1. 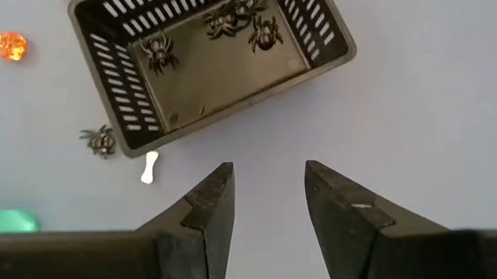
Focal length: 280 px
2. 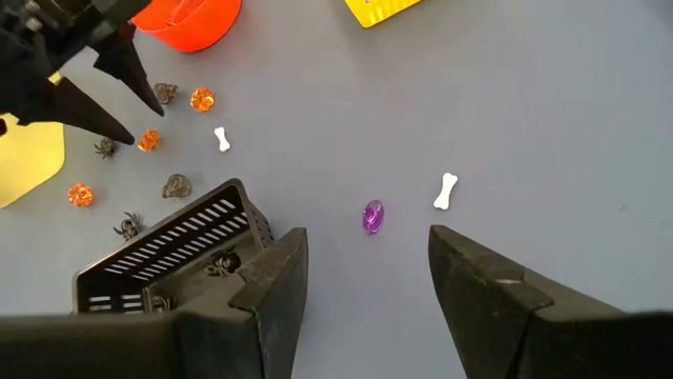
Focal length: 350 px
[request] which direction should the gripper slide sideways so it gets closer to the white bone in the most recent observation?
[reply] right
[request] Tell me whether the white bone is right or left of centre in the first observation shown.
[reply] left
